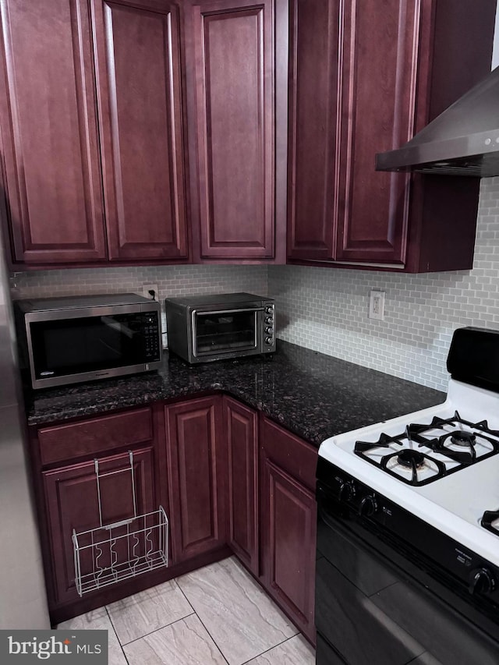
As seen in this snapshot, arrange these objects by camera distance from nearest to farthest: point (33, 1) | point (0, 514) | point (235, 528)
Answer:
1. point (0, 514)
2. point (33, 1)
3. point (235, 528)

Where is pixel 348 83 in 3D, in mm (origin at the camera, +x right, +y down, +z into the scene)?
(333, -834, 1586)

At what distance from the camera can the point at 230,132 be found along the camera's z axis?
1955 mm

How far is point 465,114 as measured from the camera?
1179 mm

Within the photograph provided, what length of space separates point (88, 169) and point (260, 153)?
682mm

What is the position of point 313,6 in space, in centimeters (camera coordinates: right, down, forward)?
(23, -117, 169)

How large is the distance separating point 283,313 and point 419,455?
1.39m

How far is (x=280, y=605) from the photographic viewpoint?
1.79 m

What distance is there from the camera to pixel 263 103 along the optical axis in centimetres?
189

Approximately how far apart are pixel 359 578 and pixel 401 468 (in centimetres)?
31

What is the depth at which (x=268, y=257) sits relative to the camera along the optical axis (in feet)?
6.61

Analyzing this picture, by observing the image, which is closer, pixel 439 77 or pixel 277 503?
pixel 439 77

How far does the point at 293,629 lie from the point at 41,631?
2.93 feet

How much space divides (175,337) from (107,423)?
0.60 meters

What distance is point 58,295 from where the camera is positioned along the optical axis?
2105 mm

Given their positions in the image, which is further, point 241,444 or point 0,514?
point 241,444

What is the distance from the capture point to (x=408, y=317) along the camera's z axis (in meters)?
1.82

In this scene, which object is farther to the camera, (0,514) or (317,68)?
(317,68)

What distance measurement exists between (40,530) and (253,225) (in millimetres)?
1425

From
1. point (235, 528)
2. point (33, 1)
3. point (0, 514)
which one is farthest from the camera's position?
point (235, 528)

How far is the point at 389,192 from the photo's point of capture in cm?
149

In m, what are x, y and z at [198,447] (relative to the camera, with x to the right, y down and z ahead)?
(-0.21, 0.47, 1.94)

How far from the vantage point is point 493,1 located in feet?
4.74
